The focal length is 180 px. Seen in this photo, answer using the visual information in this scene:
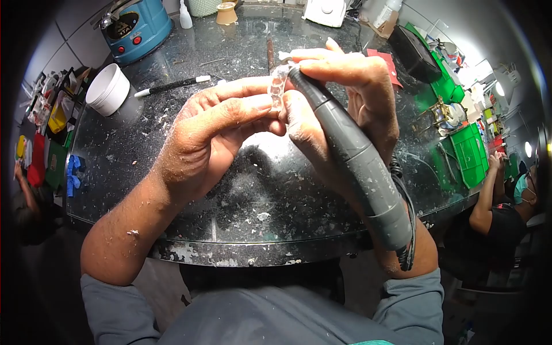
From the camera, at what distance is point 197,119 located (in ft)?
0.34

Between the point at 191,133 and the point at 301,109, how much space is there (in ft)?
0.24

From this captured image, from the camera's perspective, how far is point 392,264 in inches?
7.24

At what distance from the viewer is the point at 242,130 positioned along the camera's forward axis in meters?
0.18

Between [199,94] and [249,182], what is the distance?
4.97 inches

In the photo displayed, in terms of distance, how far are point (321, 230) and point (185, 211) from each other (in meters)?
0.18

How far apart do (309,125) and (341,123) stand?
0.02 metres

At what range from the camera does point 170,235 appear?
19.2cm

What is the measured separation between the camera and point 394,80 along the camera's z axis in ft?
1.02

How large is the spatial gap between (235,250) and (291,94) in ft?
0.62

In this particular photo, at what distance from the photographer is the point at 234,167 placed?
0.734 feet

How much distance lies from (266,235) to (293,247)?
39mm

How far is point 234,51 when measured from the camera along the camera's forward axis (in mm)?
272

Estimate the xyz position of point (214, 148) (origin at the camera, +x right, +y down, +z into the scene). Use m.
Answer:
(-0.064, -0.020, 0.161)

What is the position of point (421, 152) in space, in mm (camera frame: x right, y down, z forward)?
(298, -35, 285)

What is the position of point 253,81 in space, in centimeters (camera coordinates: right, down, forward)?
(-2.2, -6.9, 12.7)

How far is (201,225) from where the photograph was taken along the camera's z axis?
0.657ft

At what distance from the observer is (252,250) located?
0.674 ft
